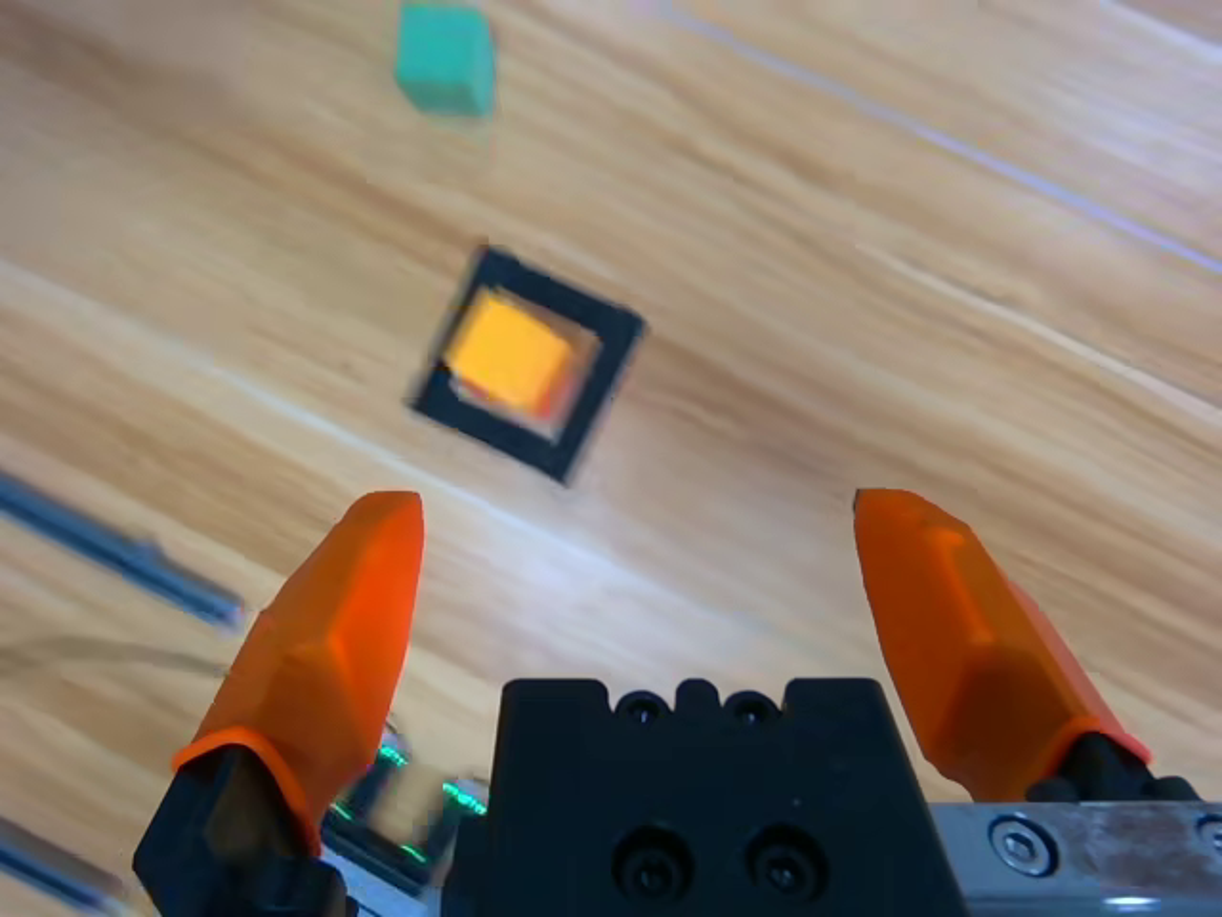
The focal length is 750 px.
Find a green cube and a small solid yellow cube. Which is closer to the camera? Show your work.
Green cube: pixel (447, 52), depth ~ 36.7 cm
Small solid yellow cube: pixel (506, 354), depth ~ 33.4 cm
Compare the depths: 33.4 < 36.7
Closer to the camera: small solid yellow cube
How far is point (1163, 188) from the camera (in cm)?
38.7
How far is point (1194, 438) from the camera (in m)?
0.39
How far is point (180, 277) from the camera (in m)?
0.42
